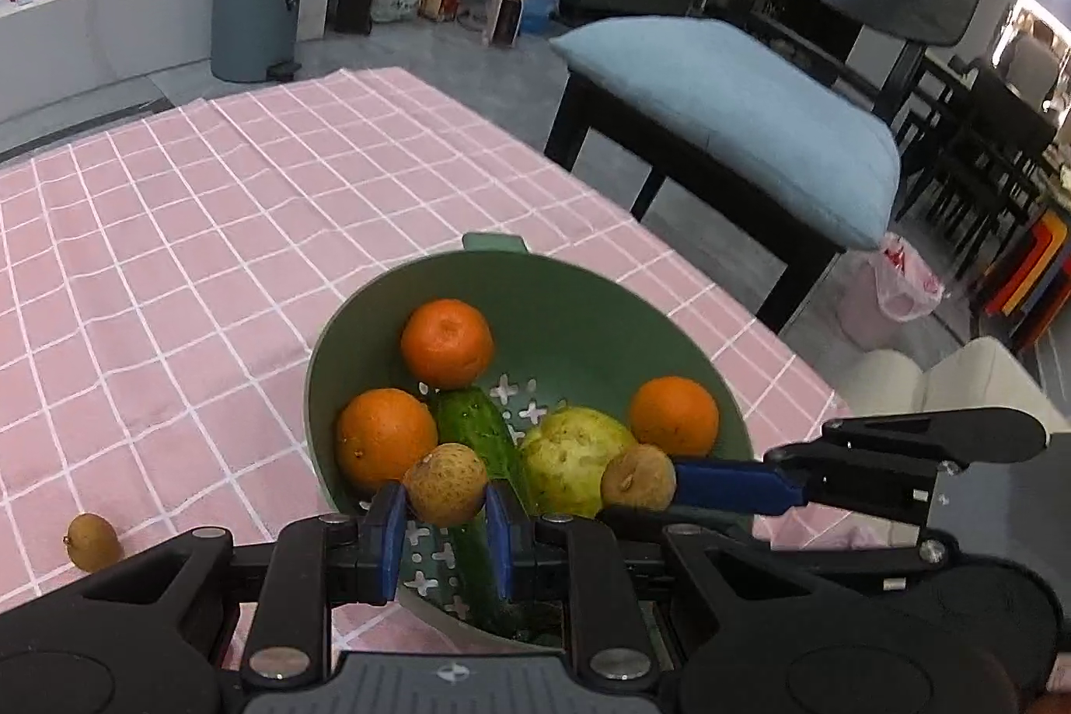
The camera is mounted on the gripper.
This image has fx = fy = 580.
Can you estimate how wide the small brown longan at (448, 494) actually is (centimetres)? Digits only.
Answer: 2
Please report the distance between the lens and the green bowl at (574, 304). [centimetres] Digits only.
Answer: 30
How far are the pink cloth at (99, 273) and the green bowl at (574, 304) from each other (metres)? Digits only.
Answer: 0.30
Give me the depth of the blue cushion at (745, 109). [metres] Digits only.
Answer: 0.52
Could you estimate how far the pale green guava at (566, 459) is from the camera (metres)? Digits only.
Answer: 0.24
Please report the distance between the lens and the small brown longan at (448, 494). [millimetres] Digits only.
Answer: 144
